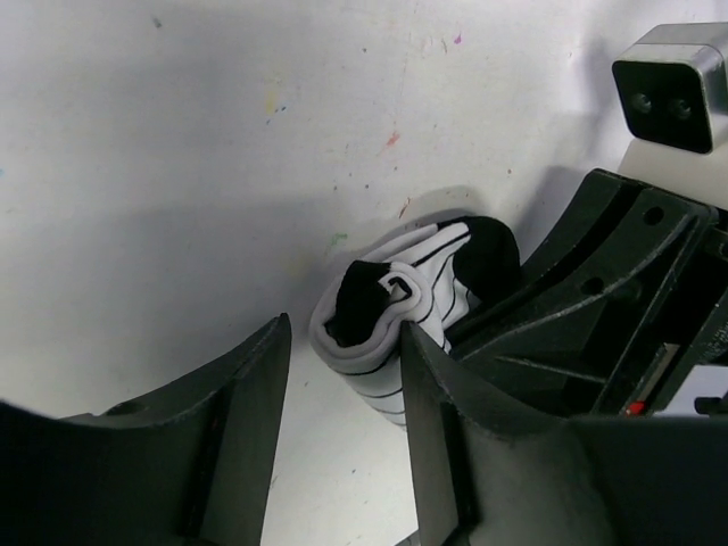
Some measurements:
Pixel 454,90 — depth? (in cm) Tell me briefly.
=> From the viewpoint of this photo, pixel 454,90 is 16.1 cm away.
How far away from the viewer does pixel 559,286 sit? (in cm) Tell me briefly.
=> The range from the camera to pixel 559,286 is 17.6 cm.
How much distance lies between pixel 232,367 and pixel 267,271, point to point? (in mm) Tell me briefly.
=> The Euclidean distance from pixel 232,367 to pixel 267,271 measures 50 mm.
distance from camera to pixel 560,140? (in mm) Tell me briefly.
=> The distance from the camera to pixel 560,140 is 215 mm.
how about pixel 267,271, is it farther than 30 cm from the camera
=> no
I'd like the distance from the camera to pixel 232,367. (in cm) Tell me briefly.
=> Looking through the camera, pixel 232,367 is about 9.8 cm away.
